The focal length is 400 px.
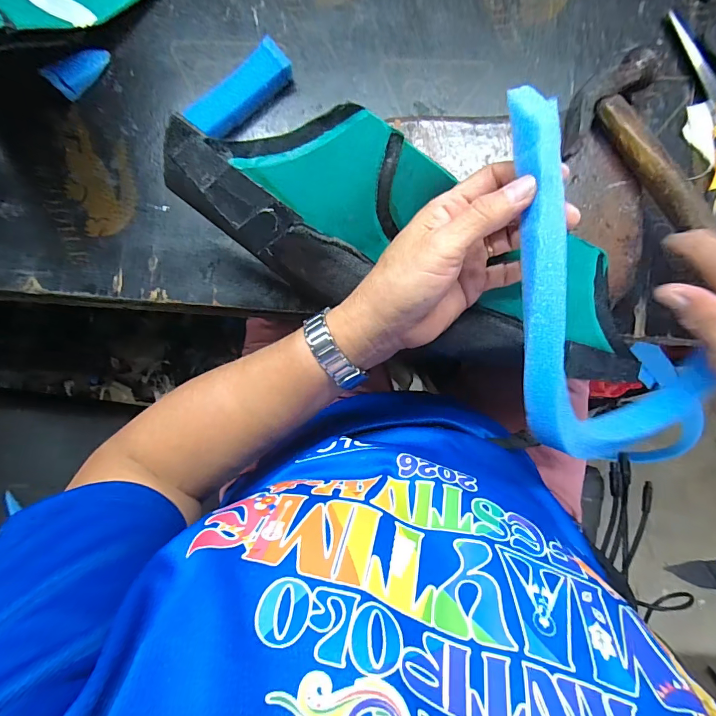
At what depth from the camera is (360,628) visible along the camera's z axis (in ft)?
0.517

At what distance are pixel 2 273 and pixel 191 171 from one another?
0.221 meters

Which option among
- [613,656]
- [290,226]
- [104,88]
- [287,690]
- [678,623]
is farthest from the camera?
[678,623]

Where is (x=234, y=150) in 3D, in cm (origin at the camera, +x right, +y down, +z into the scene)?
(-6.5, -11.0, 21.0)

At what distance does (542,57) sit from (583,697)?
1.356ft

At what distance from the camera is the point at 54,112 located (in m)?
0.307

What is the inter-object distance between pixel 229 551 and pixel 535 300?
20.2 cm

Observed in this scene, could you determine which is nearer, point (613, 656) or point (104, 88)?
point (613, 656)

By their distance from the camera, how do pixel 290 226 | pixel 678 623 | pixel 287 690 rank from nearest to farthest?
1. pixel 287 690
2. pixel 290 226
3. pixel 678 623

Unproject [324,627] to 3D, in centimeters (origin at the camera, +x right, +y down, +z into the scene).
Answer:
(-1.4, 10.9, 16.0)

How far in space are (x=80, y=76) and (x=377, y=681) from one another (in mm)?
429

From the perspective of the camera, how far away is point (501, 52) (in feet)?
1.048

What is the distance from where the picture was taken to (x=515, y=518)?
0.221 m

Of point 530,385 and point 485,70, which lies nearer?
point 530,385

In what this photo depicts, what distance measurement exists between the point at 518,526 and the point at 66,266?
374 millimetres

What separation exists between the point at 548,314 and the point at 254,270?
21.9cm

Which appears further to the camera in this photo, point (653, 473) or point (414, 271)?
point (653, 473)

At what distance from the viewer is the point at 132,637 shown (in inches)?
6.10

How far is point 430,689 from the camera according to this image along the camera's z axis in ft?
0.481

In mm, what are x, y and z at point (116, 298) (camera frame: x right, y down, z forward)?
(-193, -47, 315)

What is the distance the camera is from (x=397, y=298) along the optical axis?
227 millimetres

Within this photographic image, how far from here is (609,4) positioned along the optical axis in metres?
0.319

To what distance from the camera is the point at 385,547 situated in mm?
192
